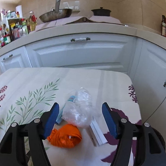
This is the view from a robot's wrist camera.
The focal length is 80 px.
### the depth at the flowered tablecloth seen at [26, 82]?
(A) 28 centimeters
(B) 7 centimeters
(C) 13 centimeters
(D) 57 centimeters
A

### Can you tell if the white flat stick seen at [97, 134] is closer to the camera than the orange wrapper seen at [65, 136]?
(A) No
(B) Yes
A

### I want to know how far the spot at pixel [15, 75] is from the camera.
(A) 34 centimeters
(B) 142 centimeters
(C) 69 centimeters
A

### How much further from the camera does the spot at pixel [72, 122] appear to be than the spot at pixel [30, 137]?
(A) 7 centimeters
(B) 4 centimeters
A

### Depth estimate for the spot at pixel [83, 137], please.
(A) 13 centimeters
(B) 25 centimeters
A

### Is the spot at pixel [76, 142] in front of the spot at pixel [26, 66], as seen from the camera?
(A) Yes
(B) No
A

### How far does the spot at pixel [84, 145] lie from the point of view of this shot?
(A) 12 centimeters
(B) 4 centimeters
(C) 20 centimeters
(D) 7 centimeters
A

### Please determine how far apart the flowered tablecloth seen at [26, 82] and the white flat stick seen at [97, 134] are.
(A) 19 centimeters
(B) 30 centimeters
B

